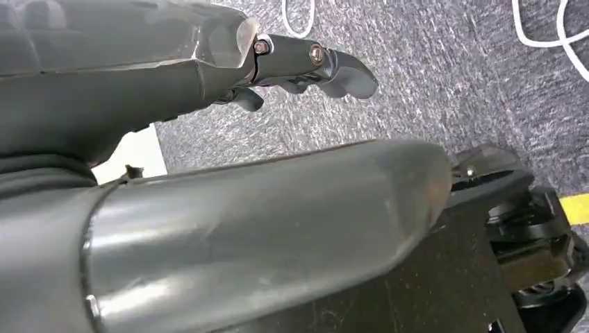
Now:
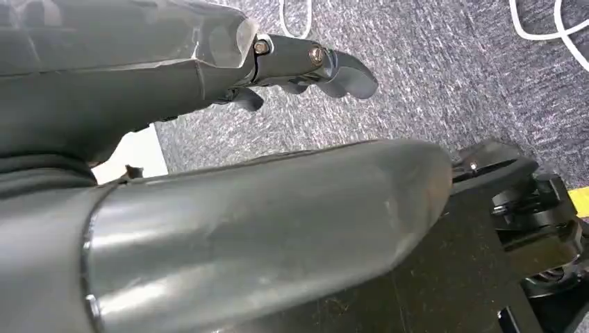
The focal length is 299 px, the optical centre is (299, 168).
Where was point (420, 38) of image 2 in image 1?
[422, 40]
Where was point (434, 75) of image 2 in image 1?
[435, 78]
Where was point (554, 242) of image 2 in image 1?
[547, 256]
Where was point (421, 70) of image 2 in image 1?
[422, 72]
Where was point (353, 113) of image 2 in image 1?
[352, 112]
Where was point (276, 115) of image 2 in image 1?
[274, 111]
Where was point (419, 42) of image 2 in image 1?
[421, 44]
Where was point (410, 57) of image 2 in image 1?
[411, 58]
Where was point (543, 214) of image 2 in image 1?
[537, 227]
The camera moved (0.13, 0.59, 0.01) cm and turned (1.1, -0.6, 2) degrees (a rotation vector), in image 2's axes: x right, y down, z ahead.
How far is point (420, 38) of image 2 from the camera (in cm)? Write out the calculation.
Same point in image 1: (422, 40)
Lens distortion: small
With the camera's turn undone = (422, 40) rotated by (-1.1, 0.6, -2) degrees = (420, 42)
Parallax in y = 42 - 38 = 4 px, too small to triangulate
Estimated depth ≈ 52.0 cm
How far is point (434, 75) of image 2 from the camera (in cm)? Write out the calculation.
Same point in image 1: (435, 78)
Lens distortion: small
With the camera's turn undone = (435, 78) rotated by (-1.1, 0.6, -2) degrees = (435, 79)
Parallax in y = 79 - 75 = 4 px, too small to triangulate
Estimated depth ≈ 51.4 cm
